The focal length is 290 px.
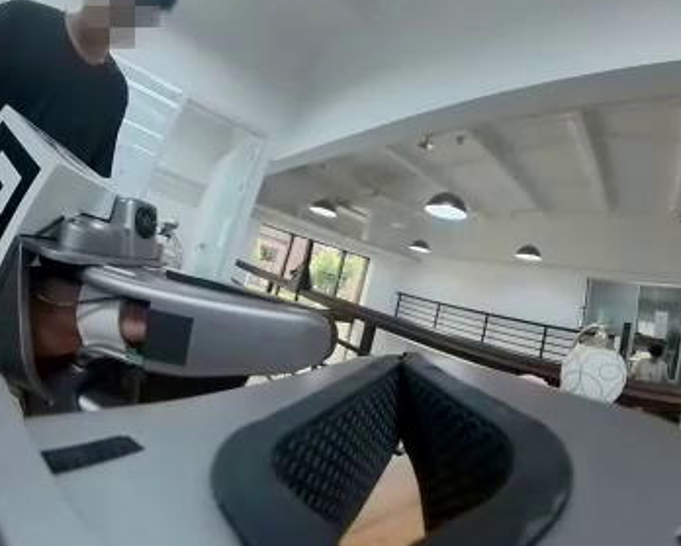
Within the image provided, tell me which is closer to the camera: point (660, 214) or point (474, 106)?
point (474, 106)

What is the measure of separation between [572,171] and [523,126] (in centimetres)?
145.6

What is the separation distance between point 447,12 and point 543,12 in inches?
31.74

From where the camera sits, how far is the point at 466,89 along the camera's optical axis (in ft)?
4.06

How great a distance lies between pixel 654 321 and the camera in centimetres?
398.3

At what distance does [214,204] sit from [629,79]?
3.96 metres

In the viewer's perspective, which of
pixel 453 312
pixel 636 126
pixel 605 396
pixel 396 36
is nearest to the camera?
pixel 605 396

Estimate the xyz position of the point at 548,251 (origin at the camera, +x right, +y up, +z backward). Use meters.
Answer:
(4.396, 0.303, -5.328)

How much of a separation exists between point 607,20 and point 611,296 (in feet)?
20.09

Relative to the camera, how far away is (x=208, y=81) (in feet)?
8.62

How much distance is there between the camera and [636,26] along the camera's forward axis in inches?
21.53

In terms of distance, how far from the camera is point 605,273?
4.45m

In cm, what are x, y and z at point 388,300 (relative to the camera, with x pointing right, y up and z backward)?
(126.2, -75.3, -795.3)

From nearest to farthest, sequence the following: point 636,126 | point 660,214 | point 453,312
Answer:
point 636,126 < point 660,214 < point 453,312

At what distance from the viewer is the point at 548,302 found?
211.30 inches

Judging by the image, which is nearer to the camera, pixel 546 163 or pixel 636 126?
pixel 636 126

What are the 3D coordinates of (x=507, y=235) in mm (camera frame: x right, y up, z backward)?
(3791, 746, -6012)

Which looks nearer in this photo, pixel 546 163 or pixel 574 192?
pixel 546 163

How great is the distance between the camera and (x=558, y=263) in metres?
5.14

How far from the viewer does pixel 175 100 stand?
2538 mm

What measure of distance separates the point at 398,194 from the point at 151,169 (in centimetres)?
473.3

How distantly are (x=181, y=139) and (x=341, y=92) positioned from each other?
2121 mm

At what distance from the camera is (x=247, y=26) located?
2586mm
